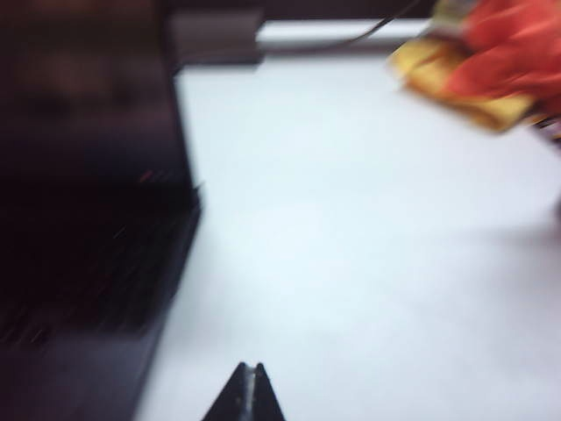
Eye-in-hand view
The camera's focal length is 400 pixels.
distance camera the surface at (542, 171)
Answer in centimetres. Answer in JSON.
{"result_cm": 45.1}
distance camera the surface at (428, 92)
Answer in centimetres. Answer in JSON.
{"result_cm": 57.2}
distance camera the surface at (434, 407)
Answer in centimetres. Answer in JSON.
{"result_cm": 26.2}
distance camera the surface at (293, 369)
Answer in centimetres. Answer in JSON.
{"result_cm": 28.2}
distance camera the surface at (401, 367)
Answer in centimetres. Answer in JSON.
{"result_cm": 28.2}
distance camera the surface at (300, 234)
Answer in centimetres. Answer in JSON.
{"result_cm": 38.0}
Is it more than 60cm from the camera to the surface at (324, 216)? Answer in JSON.
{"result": false}
